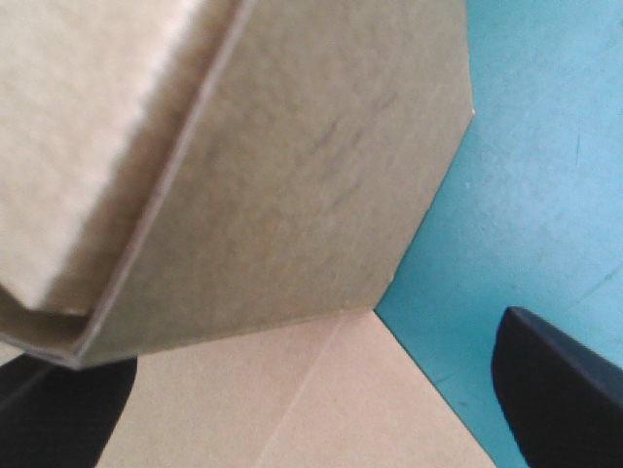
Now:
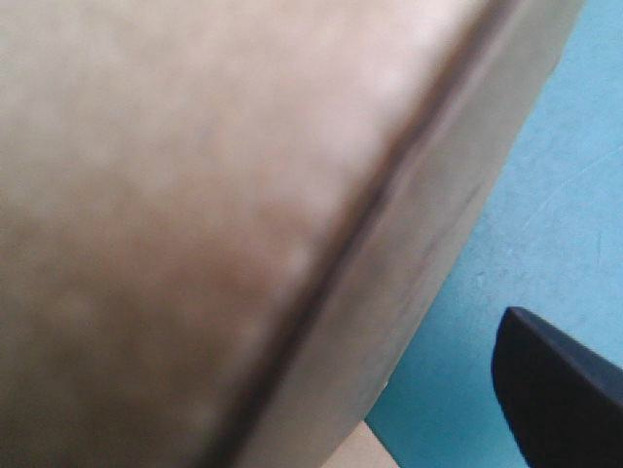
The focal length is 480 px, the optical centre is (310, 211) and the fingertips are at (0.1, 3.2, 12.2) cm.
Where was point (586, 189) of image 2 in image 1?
[567, 96]
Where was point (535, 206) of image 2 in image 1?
[520, 114]
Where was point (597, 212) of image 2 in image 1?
[577, 117]
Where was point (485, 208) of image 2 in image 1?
[474, 119]
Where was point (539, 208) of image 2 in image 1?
[524, 116]
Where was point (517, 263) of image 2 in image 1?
[501, 169]
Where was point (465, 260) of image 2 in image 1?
[456, 168]
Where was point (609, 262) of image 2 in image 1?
[587, 164]
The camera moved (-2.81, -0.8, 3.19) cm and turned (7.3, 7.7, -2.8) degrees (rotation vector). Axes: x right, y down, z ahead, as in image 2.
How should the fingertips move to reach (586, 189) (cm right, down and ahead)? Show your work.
Same point in image 1: (567, 96)
Lens distortion: small
With the camera's turn undone = (567, 96) rotated by (-7.3, -7.7, 2.8) degrees = (488, 174)
Parallax in x = 488 - 586 = -98 px
Pixels from centre = 488 - 310 = 178 px
Depth = (focal length * move right - pixels from centre * move ahead) / parallax = (480 * (-2.81) - 178 * 3.19) / (-98) = (-1348.8 - 567.82) / (-98) = -1916.62 / (-98) = 19.6 cm
Right of the camera = (x - centre x) * depth / focal length = (586 - 310) * 19.6 / 480 = 11.3 cm
Down from the camera = (y - centre y) * depth / focal length = (189 - 211) * 19.6 / 480 = -0.9 cm
From the fingertips = (right, down, depth) - fingertips = (11.3, -0.9, 19.6) - (0.1, 3.2, 12.2) = (11.2, -4.1, 7.4) cm
Would the fingertips close on that exact spot? no
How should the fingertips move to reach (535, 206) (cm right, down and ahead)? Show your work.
Same point in image 1: (520, 114)
Lens distortion: small
With the camera's turn undone = (520, 114) rotated by (-7.3, -7.7, 2.8) degrees = (447, 188)
Parallax in x = 447 - 535 = -88 px
Pixels from centre = 447 - 310 = 137 px
Depth = (focal length * move right - pixels from centre * move ahead) / parallax = (480 * (-2.81) - 137 * 3.19) / (-88) = (-1348.8 - 437.03) / (-88) = -1785.83 / (-88) = 20.3 cm
Right of the camera = (x - centre x) * depth / focal length = (535 - 310) * 20.3 / 480 = 9.5 cm
Down from the camera = (y - centre y) * depth / focal length = (206 - 211) * 20.3 / 480 = -0.2 cm
From the fingertips = (right, down, depth) - fingertips = (9.5, -0.2, 20.3) - (0.1, 3.2, 12.2) = (9.4, -3.4, 8.1) cm
Would the fingertips close on that exact spot? no
